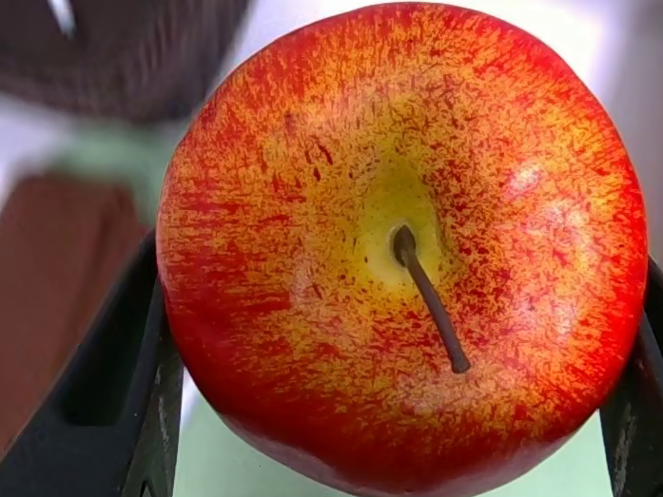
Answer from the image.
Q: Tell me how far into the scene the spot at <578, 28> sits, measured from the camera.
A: Close to 14.2 inches.
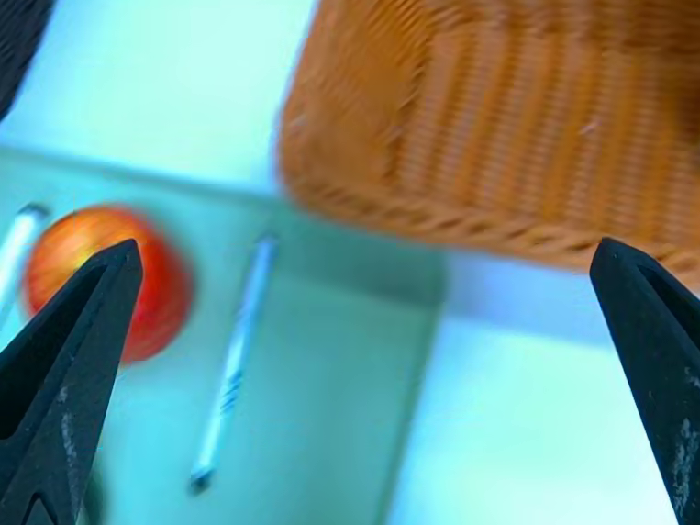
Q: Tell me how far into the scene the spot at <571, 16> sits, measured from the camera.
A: Close to 13.5 inches.
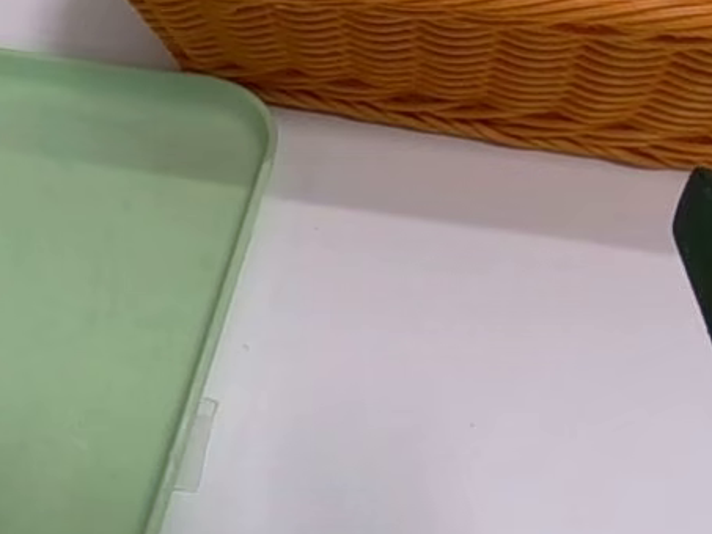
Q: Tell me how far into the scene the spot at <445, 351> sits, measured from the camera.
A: Close to 13.0 inches.
